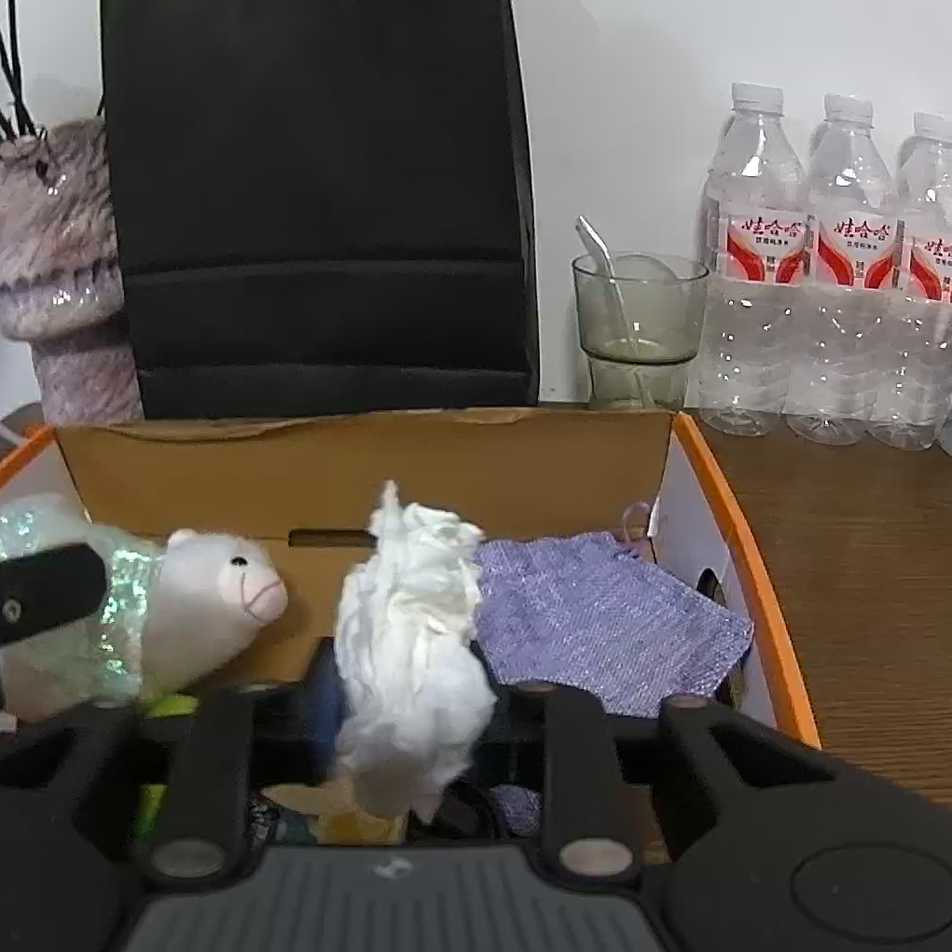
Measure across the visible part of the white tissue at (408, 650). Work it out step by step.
Physical span ~ 2.1 cm
Endpoints: (335, 653), (469, 649)
Span in pixels = sqrt((469 - 335)**2 + (653 - 649)**2) = 134 px
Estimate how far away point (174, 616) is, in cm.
24.3
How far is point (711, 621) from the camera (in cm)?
20.8
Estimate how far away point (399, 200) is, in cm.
34.1
